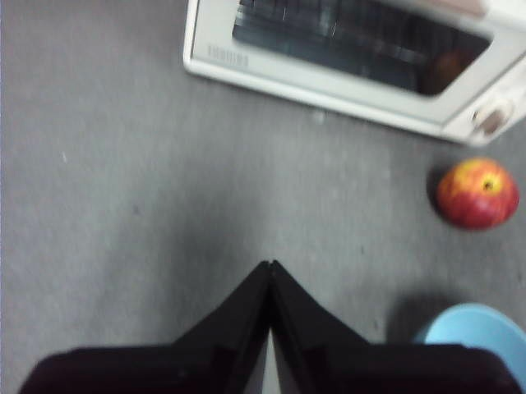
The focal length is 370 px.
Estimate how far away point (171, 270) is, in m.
0.31
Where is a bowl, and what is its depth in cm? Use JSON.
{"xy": [481, 330], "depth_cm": 32.5}
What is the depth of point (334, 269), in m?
0.36
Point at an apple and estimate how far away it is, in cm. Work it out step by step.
Location: (476, 193)
Edges: (462, 162), (490, 227)
Size in pixels = √((490 - 462)² + (227 - 162)²) = 71 px
Actual size ≈ 7.4 cm
Distance from the camera = focal length · actual size / size in pixels = 370 · 7.4 / 71 = 38.6 cm
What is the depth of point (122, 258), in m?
0.31
